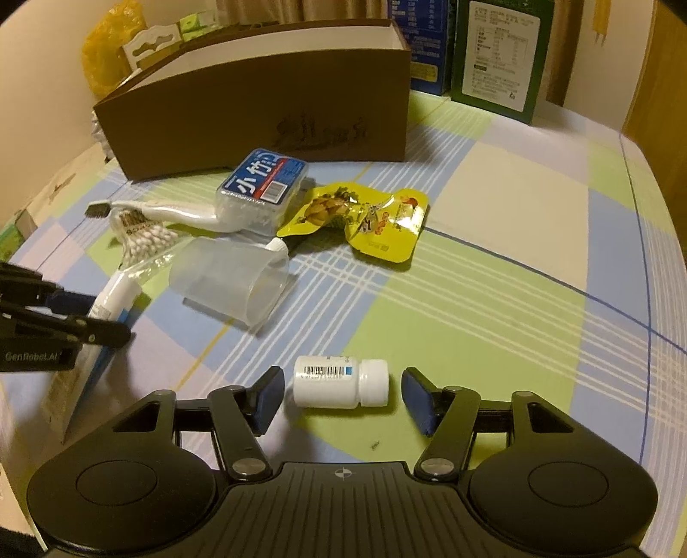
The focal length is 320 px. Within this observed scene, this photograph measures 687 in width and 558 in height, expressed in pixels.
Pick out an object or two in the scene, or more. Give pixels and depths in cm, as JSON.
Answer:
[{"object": "small white pill bottle", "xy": [341, 383], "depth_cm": 13.2}]

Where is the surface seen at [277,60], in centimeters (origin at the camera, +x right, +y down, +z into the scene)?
(-5.4, -19.3, 20.7)

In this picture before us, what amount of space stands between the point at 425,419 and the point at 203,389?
13.2 centimetres

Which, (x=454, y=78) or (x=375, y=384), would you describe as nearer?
(x=375, y=384)

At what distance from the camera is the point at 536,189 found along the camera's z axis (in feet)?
0.861

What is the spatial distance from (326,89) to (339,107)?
0.021 meters

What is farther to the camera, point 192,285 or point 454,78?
point 454,78

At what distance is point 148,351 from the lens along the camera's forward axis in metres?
0.188

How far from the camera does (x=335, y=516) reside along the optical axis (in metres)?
0.045

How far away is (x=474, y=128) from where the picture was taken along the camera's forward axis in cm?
33.1

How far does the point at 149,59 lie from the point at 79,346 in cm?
124.7

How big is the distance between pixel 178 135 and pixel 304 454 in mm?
309

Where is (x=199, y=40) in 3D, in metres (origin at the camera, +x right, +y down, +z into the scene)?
(-0.522, -0.931, 0.803)

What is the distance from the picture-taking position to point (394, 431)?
6.14 inches

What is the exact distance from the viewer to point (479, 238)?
0.229 m

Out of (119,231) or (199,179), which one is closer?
(119,231)

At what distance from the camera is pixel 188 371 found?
18.0cm

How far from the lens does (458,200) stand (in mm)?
255
